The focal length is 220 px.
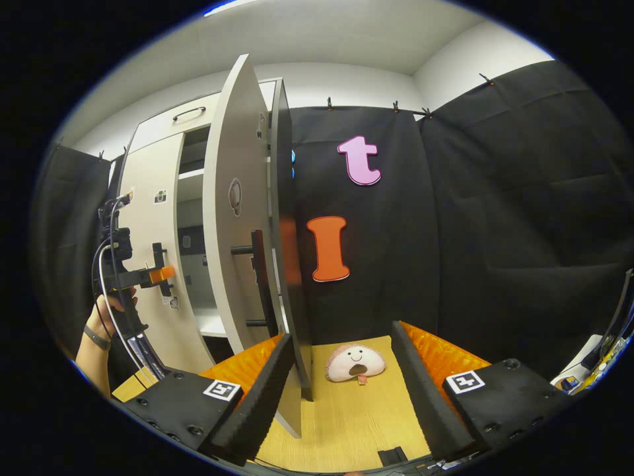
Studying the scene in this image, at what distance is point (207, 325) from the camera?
507 mm

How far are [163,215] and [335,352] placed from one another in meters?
0.732

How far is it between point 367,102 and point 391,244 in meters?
1.310

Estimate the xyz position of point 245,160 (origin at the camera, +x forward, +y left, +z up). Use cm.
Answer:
(29.5, 11.3, 13.5)

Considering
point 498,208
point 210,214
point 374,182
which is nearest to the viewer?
point 210,214

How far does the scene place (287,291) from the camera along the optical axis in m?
0.440

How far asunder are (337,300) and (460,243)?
62.3cm

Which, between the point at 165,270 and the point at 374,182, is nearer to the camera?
the point at 165,270

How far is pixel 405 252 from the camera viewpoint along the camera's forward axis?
0.900m

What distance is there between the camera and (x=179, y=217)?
74.4 cm

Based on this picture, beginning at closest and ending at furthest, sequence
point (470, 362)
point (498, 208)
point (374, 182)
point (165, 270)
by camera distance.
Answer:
point (470, 362), point (165, 270), point (498, 208), point (374, 182)

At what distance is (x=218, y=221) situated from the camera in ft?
0.661

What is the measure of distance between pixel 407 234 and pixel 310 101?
116.3 cm

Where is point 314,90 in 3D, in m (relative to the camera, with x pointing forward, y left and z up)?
(1.310, 0.060, 1.344)

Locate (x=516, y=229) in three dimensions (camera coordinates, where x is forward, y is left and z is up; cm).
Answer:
(47.6, -67.0, 3.8)

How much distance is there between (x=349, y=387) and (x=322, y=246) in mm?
667

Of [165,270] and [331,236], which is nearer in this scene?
[165,270]

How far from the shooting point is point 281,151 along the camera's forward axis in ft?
1.651

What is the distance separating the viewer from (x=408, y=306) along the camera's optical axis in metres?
0.898

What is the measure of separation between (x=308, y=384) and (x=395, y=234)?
2.513ft

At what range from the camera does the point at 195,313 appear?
0.606 m

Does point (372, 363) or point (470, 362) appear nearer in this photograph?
point (470, 362)

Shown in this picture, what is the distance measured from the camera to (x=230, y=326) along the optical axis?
19.8 cm
